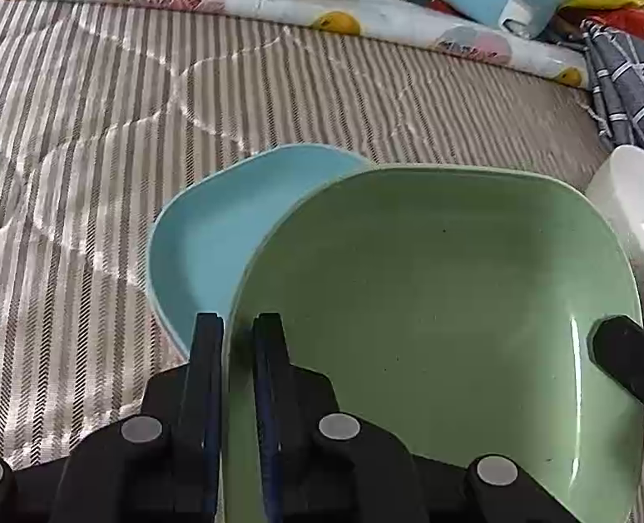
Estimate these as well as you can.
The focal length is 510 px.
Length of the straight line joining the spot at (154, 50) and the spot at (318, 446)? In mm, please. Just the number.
283

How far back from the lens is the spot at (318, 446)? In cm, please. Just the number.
8.1

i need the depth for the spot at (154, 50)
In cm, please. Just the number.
28.8

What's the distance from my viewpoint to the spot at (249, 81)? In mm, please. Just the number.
301

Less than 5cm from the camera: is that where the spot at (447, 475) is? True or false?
false

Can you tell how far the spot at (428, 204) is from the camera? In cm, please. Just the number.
15.6

